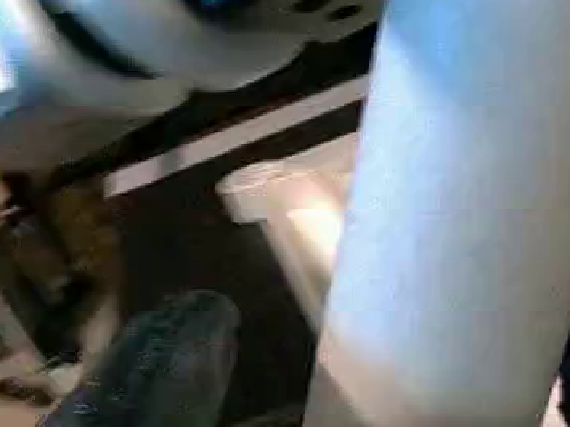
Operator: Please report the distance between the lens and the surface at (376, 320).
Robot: Roughly 8.5 centimetres.
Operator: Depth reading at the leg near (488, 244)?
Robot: That's 7.9 centimetres.
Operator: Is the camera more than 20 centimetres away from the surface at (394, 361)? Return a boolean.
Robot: false
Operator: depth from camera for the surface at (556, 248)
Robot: Looks like 8.0 centimetres.
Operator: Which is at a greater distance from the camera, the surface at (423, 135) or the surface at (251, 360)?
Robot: It would be the surface at (251, 360).
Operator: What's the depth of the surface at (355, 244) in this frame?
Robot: Somewhere near 8.9 centimetres.
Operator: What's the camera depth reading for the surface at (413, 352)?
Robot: Approximately 8.3 centimetres.
